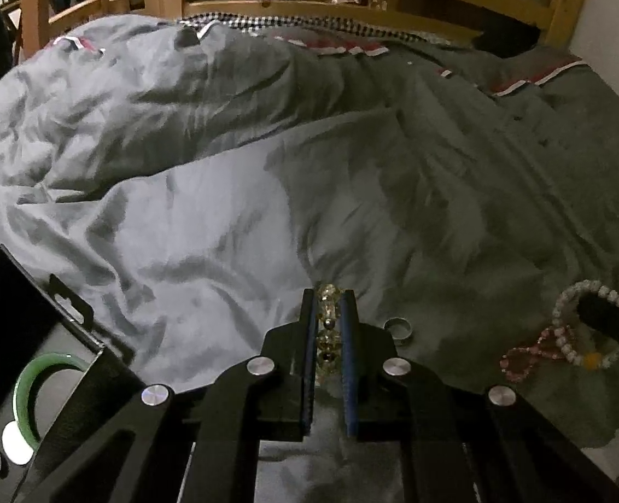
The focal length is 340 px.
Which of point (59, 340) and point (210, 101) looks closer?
point (59, 340)

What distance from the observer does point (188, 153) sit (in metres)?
0.261

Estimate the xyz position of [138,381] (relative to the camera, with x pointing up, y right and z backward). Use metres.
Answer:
(-0.076, -0.098, -0.165)

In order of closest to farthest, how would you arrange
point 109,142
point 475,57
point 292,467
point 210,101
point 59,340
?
1. point 292,467
2. point 59,340
3. point 109,142
4. point 210,101
5. point 475,57

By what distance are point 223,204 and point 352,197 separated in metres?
0.099

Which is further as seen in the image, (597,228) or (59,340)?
(597,228)

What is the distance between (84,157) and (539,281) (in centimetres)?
39.0

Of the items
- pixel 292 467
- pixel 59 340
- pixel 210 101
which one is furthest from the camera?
pixel 210 101

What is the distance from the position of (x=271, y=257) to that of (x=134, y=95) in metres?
0.174

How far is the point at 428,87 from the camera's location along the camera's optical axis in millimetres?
363

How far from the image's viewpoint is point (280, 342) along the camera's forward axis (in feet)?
0.313

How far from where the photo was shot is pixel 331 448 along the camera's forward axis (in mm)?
158

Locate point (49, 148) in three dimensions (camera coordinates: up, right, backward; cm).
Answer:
(8.9, -24.9, -23.8)

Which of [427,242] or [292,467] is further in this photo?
[427,242]

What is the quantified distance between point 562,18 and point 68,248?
1207mm

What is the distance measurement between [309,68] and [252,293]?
0.812 ft

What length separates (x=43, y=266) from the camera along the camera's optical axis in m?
0.192

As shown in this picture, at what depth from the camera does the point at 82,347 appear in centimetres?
18.1

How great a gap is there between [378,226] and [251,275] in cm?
9.8

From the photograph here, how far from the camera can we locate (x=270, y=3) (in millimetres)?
622

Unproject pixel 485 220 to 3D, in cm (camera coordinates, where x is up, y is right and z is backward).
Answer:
(2.5, 14.9, -25.8)

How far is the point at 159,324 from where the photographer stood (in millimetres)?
193

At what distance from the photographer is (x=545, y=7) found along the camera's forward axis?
601 mm
